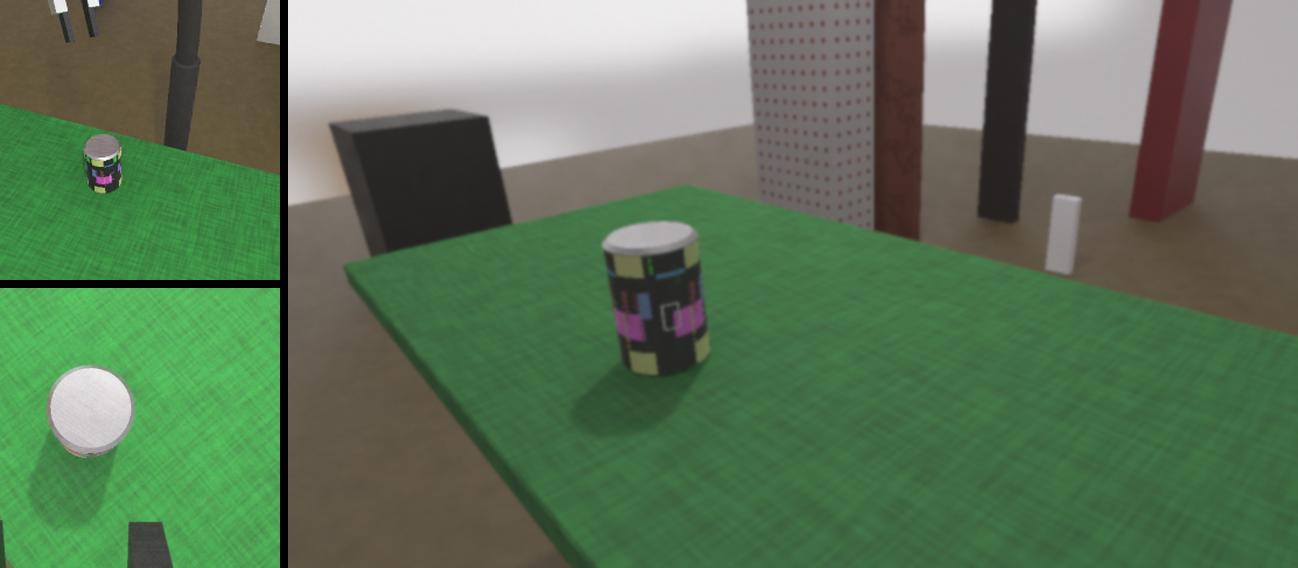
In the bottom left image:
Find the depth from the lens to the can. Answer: Approximately 320 mm.
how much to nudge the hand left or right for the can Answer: Right: 2 mm.
